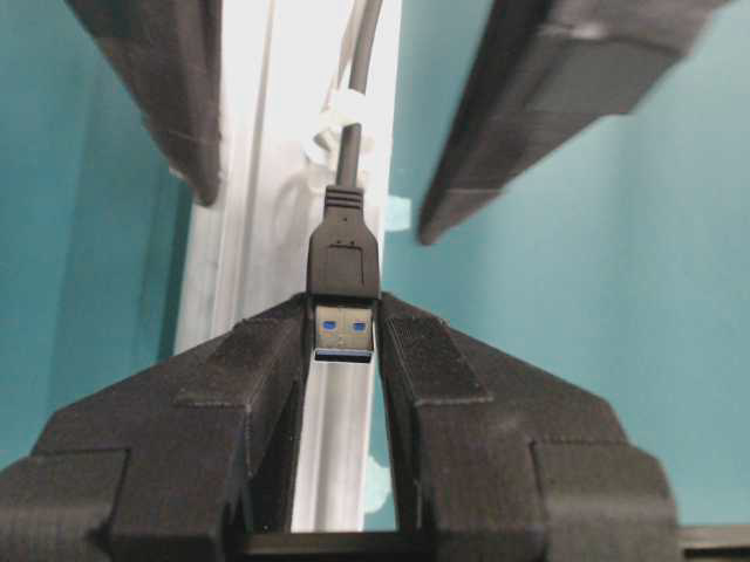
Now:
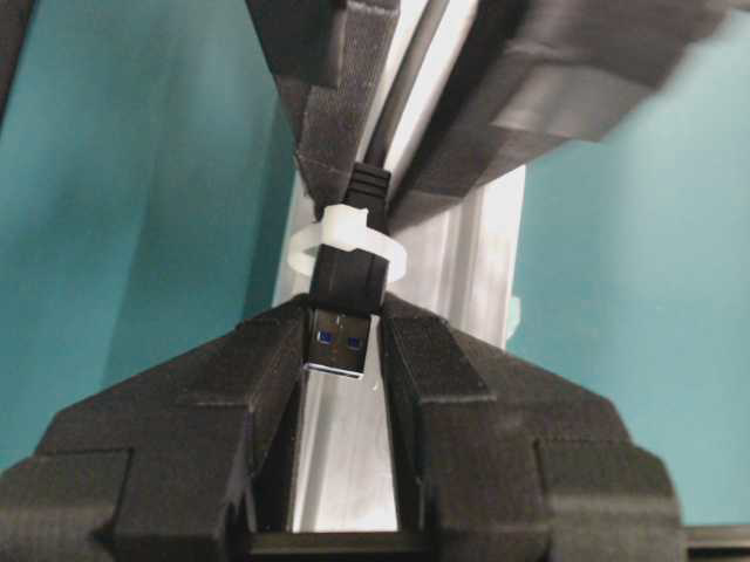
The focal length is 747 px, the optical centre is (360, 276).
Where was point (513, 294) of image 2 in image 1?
[382, 468]
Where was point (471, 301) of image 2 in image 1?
[331, 502]
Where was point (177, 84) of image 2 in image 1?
[66, 299]
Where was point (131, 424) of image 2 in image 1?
on the gripper
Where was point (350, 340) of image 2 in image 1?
moved
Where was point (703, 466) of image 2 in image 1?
out of view
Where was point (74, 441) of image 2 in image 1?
on the gripper
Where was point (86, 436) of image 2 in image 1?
on the gripper
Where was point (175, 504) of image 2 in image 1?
on the gripper
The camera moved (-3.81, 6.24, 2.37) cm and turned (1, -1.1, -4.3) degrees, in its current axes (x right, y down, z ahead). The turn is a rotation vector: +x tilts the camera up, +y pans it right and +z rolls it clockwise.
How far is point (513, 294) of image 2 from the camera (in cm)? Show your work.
Same point in image 1: (382, 468)
Lens distortion: small
With the camera's turn undone = (382, 468) rotated by (-1, 1.1, 4.3) degrees = (381, 484)
Parallax in y = 484 - 294 = 190 px
Pixels from centre = 484 - 276 = 208 px
Depth = (focal length * move down - pixels from centre * move ahead) / parallax = (747 * 6.24 - 208 * 2.37) / 190 = (4661.28 - 492.96) / 190 = 4168.32 / 190 = 21.9 cm
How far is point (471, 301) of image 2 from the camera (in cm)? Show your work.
Same point in image 1: (331, 502)
Lens distortion: small
With the camera's turn undone = (331, 502) rotated by (-1, 1.1, 4.3) degrees = (328, 514)
Parallax in y = 514 - 301 = 213 px
Pixels from centre = 514 - 276 = 238 px
Depth = (focal length * move down - pixels from centre * move ahead) / parallax = (747 * 6.24 - 238 * 2.37) / 213 = (4661.28 - 564.06) / 213 = 4097.22 / 213 = 19.2 cm
